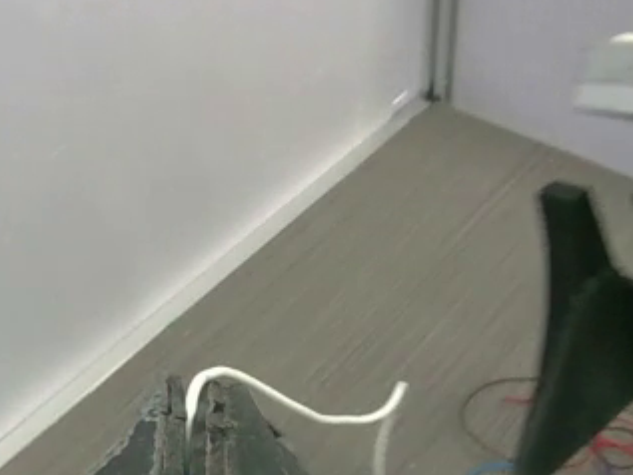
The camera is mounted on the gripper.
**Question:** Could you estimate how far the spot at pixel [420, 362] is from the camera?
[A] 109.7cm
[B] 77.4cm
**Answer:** [B]

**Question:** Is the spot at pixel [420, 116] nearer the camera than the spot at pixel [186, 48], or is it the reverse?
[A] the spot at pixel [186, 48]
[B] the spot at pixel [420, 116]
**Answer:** [A]

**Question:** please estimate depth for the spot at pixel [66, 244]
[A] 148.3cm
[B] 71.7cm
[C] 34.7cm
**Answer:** [B]

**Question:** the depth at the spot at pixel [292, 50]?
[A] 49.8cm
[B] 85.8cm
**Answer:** [B]

